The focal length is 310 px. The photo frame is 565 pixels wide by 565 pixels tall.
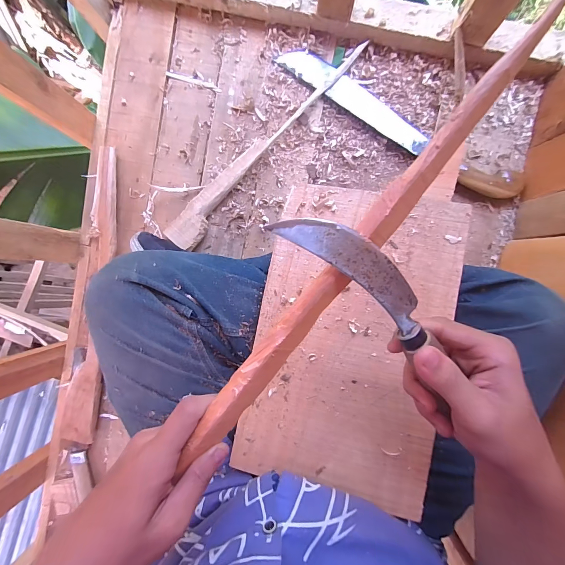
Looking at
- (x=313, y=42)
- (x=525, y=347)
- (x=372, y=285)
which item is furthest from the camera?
(x=313, y=42)

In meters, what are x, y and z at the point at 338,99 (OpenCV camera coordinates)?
(0.089, -0.294, 0.496)

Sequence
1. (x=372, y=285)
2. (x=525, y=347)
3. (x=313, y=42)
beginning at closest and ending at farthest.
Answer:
(x=372, y=285) < (x=525, y=347) < (x=313, y=42)

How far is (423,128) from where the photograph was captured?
19.95 inches

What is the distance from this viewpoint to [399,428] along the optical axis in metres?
0.319

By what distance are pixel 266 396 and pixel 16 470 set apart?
0.502 m

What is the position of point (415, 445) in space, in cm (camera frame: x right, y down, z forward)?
(13.5, 16.5, 31.5)

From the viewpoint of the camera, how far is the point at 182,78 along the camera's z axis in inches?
20.10

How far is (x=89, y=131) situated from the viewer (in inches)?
19.96

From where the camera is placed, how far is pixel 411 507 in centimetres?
31.3

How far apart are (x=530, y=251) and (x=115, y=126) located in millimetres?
673

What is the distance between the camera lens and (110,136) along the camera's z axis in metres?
0.518

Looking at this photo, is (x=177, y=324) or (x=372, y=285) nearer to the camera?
(x=372, y=285)

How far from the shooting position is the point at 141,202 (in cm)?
52.9

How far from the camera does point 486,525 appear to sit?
0.253 metres

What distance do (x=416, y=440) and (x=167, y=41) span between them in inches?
26.25

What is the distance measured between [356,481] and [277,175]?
0.441 m

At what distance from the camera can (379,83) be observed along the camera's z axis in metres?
0.500

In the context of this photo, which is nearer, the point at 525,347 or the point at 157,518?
the point at 157,518

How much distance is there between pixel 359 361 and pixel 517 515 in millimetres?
162

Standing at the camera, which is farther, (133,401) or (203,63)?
(203,63)

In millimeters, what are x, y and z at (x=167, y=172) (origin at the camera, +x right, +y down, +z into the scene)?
(-196, -188, 528)

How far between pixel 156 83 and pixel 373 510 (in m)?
0.658
